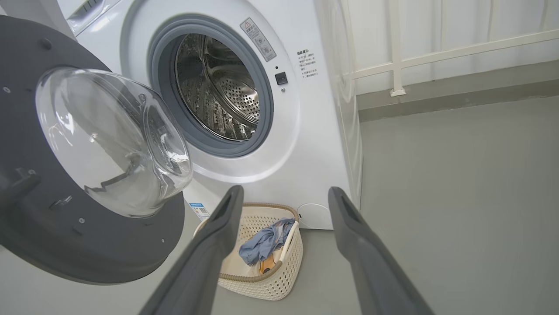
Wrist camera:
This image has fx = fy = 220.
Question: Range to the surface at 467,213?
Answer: 20.7 inches

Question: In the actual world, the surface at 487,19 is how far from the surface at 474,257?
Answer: 38.1 inches

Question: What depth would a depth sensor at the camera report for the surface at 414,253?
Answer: 19.3 inches

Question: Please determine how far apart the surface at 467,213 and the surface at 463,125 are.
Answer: 18.9 inches

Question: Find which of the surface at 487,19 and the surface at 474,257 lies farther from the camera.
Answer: the surface at 487,19

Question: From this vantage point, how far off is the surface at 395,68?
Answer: 40.5 inches

